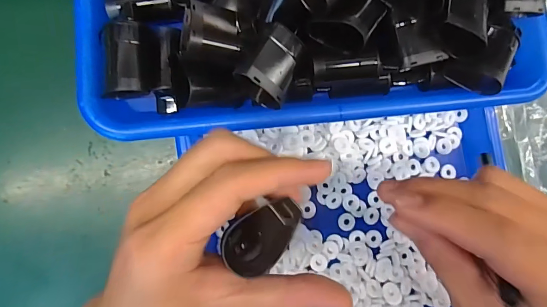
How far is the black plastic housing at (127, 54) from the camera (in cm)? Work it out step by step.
Opposite edges: (131, 21), (131, 96)
Real size ≈ 4.6 cm
Apparent size = 96 - 21 = 75 px
Focal length ≈ 360 px
Depth = focal length · real size / apparent size = 360 · 4.6 / 75 = 22.1 cm
